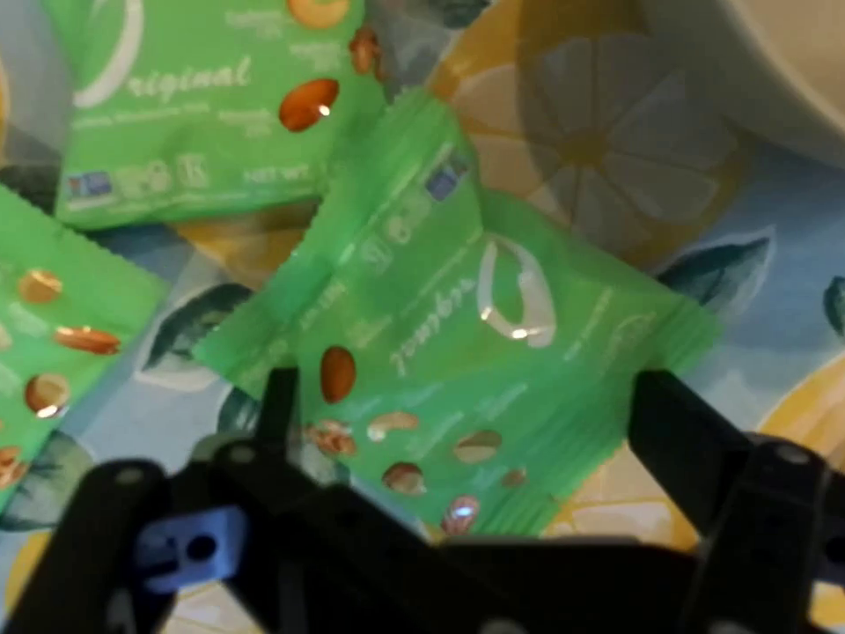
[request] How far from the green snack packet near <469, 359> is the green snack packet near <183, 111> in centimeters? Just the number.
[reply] 8.5
